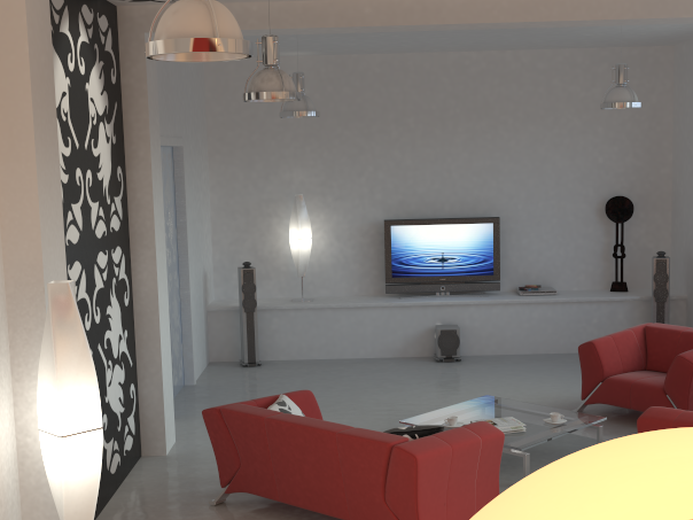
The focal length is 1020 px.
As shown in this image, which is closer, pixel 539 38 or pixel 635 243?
pixel 539 38

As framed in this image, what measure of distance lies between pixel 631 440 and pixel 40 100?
12.7 feet

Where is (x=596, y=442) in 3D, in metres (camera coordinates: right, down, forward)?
(2.00, 1.46, 8.10)

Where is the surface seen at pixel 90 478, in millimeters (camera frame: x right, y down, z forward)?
(-1253, 1066, 4953)

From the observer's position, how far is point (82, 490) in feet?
16.2

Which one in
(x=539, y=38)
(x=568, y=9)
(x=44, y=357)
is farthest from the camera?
(x=539, y=38)

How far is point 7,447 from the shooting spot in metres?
5.10

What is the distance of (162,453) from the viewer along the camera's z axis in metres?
8.11

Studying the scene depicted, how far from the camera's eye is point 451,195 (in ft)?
39.8

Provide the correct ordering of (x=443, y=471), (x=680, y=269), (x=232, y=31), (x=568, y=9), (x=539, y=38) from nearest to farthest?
(x=232, y=31) < (x=443, y=471) < (x=568, y=9) < (x=539, y=38) < (x=680, y=269)

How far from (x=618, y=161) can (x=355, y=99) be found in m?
3.21

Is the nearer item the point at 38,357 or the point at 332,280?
the point at 38,357

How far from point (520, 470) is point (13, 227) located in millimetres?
4130

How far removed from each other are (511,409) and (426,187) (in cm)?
455

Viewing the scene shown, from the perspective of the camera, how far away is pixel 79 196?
656 cm

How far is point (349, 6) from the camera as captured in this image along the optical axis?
7.72m

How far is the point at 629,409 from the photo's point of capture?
9.13m

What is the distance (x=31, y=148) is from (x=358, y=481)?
2.61 metres

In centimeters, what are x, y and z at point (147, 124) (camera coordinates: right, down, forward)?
(-152, -103, 783)

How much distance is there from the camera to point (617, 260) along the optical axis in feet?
39.3

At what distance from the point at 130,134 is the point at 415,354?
5.04 metres

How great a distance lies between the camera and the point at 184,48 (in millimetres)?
3448

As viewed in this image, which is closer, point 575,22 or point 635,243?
point 575,22
